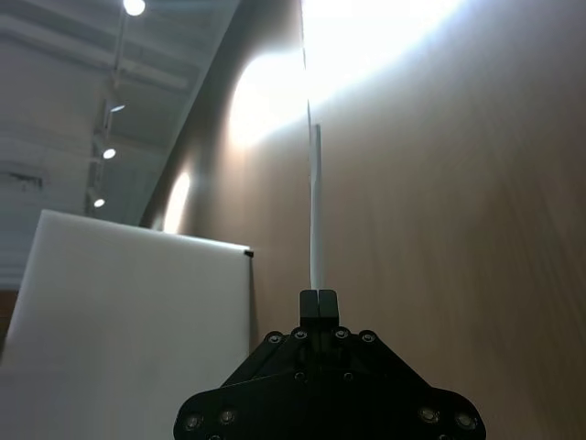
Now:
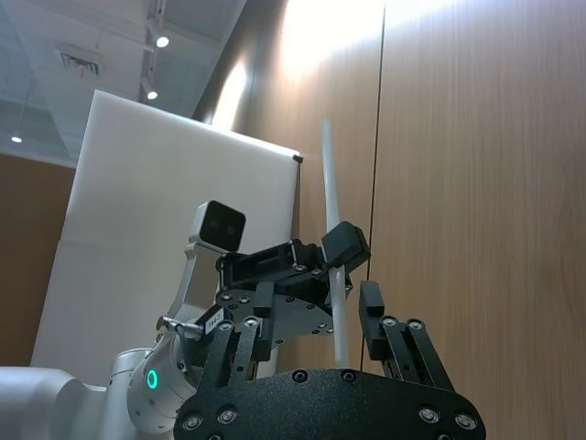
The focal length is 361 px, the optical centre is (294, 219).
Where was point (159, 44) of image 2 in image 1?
[106, 156]
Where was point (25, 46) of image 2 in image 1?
out of view
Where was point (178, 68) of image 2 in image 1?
[125, 175]
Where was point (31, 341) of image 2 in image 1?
out of view
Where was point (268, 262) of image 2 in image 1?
moved
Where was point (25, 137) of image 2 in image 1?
out of view
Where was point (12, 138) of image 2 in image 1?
out of view
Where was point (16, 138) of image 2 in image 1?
out of view
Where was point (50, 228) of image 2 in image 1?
out of view
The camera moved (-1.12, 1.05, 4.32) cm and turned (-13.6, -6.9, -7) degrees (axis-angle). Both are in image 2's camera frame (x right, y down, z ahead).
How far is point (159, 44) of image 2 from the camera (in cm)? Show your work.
Same point in image 1: (106, 156)
Lens distortion: small
Corrected for the turn = (106, 156) rotated by (13.6, 6.9, 7) degrees = (160, 47)
Shift in y = 47 - 44 = 3 px, too small to triangulate
Depth by eye ≈ 358.6 cm
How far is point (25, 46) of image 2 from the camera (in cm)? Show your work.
Same point in image 1: out of view, so can't triangulate
Depth by eye ≈ 353.8 cm
